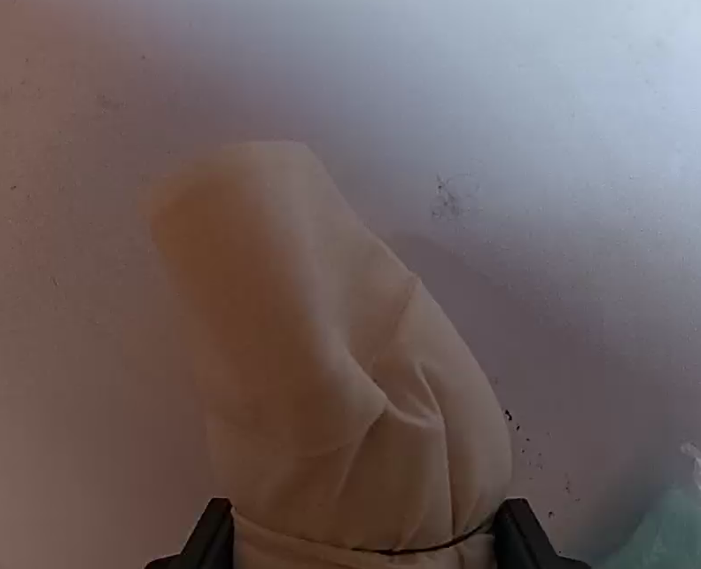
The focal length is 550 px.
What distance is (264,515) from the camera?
0.09m

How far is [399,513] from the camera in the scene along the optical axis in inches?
3.72

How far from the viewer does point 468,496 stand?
0.321ft

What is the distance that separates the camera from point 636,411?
0.14 m

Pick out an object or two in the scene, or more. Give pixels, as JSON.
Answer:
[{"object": "shelf floor", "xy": [25, 190]}, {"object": "rolled cream cloth", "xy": [326, 385]}]
